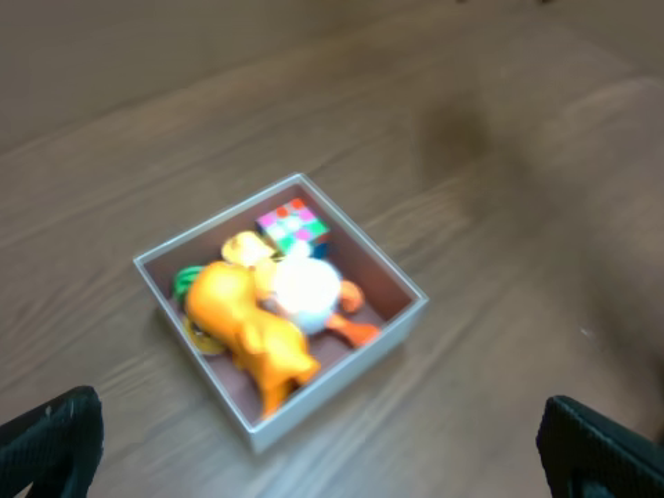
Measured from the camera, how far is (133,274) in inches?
19.52

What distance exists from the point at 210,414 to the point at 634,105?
81.4 centimetres

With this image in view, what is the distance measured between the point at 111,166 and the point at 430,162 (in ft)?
1.424

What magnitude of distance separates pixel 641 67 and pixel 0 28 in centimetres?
100.2

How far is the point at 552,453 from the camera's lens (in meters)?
0.091

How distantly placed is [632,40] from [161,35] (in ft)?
2.778

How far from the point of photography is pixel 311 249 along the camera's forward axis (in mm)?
488

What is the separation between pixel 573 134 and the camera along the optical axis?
0.702m

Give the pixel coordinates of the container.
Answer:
(397, 336)

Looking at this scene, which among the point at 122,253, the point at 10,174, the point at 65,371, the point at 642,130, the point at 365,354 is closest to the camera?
the point at 365,354

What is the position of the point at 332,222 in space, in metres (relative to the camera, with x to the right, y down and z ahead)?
(0.000, -0.028, 0.477)

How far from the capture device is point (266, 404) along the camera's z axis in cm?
39.6

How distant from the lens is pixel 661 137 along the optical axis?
71.9cm

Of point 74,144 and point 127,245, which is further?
point 74,144

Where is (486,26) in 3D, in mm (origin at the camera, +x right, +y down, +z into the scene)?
(295, -426, 865)

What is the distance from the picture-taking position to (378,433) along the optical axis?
1.393 ft

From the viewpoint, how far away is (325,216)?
481 millimetres

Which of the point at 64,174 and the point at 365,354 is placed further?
the point at 64,174
